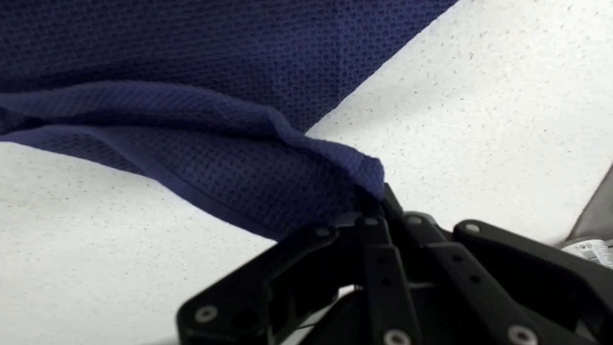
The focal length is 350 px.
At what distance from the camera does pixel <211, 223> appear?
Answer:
13.3 in
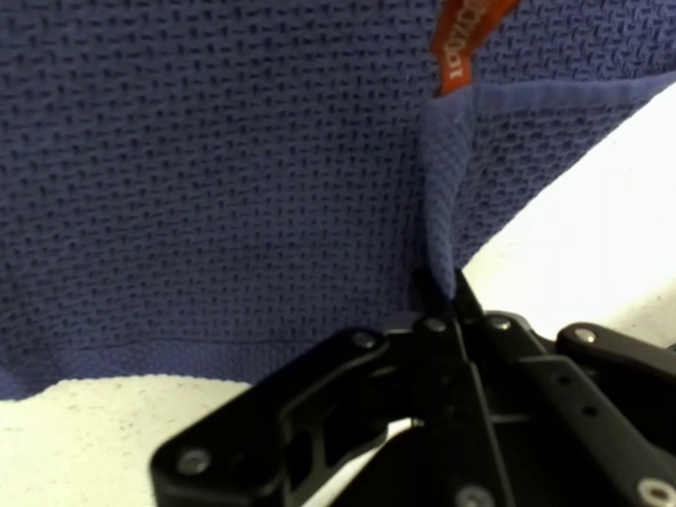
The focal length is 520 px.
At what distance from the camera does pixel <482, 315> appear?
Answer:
5.3 in
